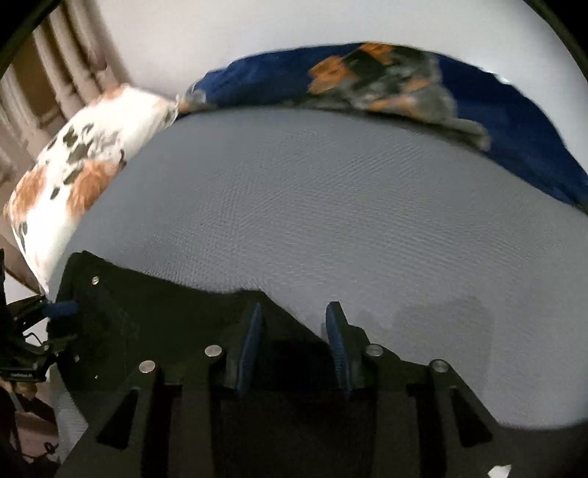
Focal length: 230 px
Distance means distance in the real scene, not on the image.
The direct distance between pixel (172, 247) and pixel (297, 168) works out to 6.9 in.
The camera sees pixel (147, 111) at a depth of 16.6 in.
The camera sees pixel (371, 70) at a depth of 9.3 in.
The camera's distance to pixel (179, 192) comes out to 11.4 in.
